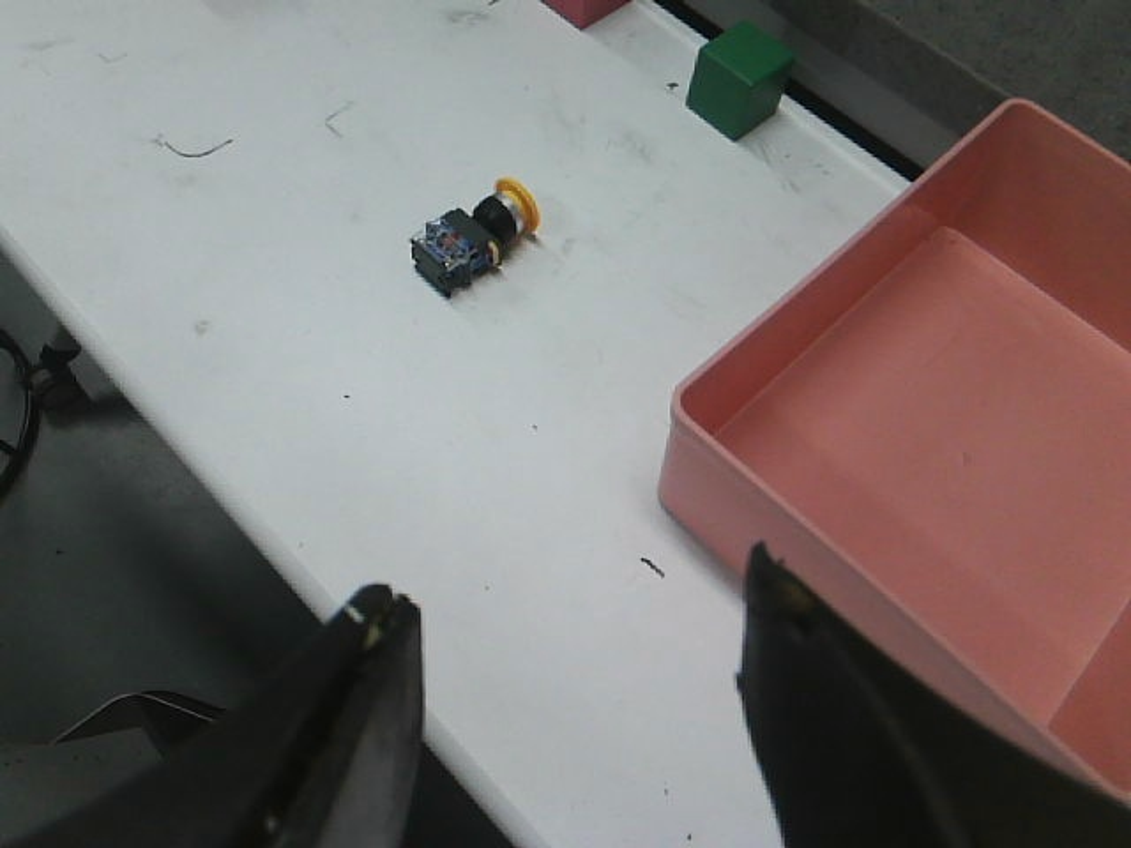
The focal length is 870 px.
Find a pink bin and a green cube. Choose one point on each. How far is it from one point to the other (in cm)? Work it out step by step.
Pink bin: pixel (916, 424), depth: about 50.6 cm
Green cube: pixel (744, 66), depth: about 57.9 cm
Gap in the image plane: about 25.0 cm
Depth gap = 57.9 - 50.6 = 7.3 cm
Total distance = sqrt(gap in the image plane^2 + depth gap^2) = sqrt(25.0^2 + 7.3^2) = 26.0 cm
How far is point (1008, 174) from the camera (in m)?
0.533
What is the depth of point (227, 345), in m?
0.495
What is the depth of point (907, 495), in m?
0.482
